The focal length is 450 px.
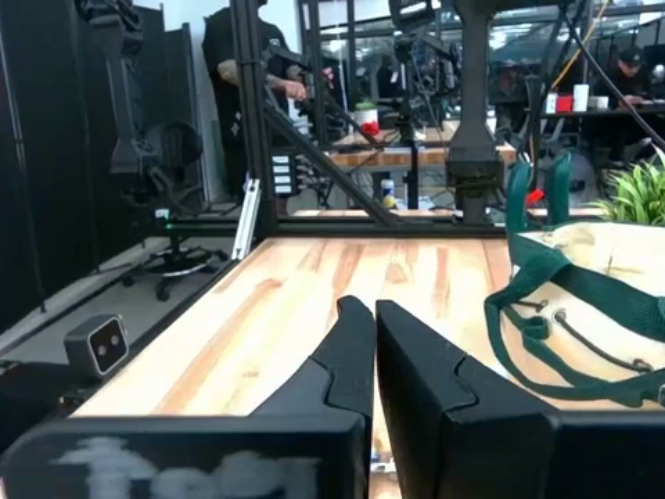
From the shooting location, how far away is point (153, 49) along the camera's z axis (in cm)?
332.8

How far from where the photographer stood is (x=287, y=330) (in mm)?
502

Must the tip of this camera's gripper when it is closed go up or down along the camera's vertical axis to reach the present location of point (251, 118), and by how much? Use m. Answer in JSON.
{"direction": "up", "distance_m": 0.236}

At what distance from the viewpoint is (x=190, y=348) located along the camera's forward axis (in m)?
0.48

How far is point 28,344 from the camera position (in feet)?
7.42

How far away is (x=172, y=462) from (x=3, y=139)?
2.80 metres

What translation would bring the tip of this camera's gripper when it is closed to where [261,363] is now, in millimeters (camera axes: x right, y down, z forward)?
(-81, 93, 334)

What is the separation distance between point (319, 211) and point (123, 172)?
376 mm

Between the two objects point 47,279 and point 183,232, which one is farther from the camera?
point 47,279

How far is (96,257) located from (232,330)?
2.84 meters

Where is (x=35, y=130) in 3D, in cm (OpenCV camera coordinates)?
(-158.7, -63.3, 241.8)

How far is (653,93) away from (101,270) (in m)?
4.22

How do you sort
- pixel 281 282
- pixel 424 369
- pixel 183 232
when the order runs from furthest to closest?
pixel 183 232, pixel 281 282, pixel 424 369

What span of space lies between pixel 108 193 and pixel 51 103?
67.9cm

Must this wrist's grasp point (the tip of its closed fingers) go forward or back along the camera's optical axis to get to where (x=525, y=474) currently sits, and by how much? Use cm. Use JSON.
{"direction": "back", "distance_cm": 6.7}

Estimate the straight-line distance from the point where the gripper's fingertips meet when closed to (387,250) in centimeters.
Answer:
61.7

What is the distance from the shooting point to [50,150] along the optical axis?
99.61 inches

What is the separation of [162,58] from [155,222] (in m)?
3.06

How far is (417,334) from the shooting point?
85mm

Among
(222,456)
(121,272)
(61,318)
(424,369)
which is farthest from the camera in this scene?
(121,272)

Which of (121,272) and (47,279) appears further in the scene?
(121,272)

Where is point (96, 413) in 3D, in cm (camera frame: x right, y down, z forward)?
(-20.0, 13.9, 38.4)

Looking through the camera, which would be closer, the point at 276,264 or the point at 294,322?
the point at 294,322

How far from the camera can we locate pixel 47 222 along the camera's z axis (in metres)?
2.56

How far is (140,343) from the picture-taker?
49.6 cm

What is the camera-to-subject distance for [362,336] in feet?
0.28

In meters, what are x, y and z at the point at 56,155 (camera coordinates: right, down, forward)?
(-1.566, -0.529, 2.566)
